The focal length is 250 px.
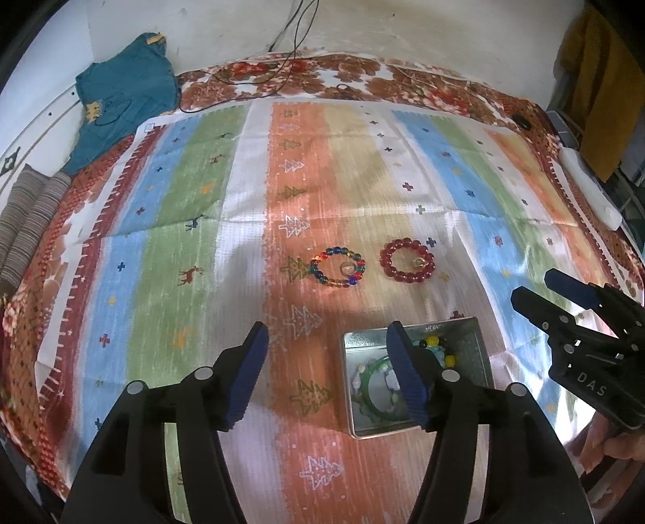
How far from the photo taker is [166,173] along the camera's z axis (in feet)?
1.244

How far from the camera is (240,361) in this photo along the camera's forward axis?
0.281 ft

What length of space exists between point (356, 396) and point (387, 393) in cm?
3.2

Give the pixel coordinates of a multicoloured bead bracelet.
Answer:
(337, 267)

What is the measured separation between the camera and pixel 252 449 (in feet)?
0.596

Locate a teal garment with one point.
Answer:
[124,96]

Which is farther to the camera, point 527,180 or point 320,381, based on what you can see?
point 527,180

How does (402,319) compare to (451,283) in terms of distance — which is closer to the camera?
(402,319)

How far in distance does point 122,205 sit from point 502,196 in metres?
0.759

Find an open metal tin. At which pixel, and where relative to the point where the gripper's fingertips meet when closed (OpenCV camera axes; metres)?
(479, 355), offset (0.150, 0.053, 0.068)

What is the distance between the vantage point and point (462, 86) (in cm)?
66.6

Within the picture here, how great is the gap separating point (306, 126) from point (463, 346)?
487mm

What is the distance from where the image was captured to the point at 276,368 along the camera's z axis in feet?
0.756

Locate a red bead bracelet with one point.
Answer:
(407,260)

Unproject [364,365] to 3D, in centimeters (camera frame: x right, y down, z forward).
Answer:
(3.9, 10.2, 23.8)

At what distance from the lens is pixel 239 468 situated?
167 millimetres

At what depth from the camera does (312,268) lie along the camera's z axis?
0.302m

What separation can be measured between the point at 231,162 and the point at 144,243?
0.205 m

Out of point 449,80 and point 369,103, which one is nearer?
point 369,103

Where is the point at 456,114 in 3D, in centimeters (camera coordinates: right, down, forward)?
(42.6, -49.6, 61.7)

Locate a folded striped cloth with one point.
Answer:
[32, 215]

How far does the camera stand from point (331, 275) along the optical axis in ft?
0.981

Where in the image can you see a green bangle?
(369, 387)
